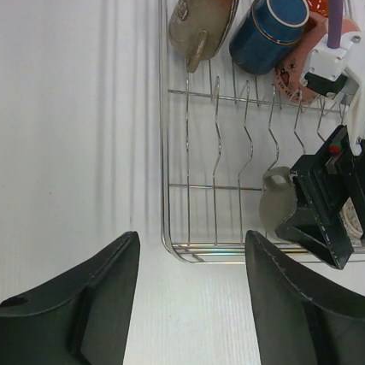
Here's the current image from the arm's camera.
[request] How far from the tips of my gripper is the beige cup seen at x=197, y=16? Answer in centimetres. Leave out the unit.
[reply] 27.1
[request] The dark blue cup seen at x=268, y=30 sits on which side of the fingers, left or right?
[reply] right
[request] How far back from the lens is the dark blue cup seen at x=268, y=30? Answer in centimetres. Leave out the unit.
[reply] 34.2
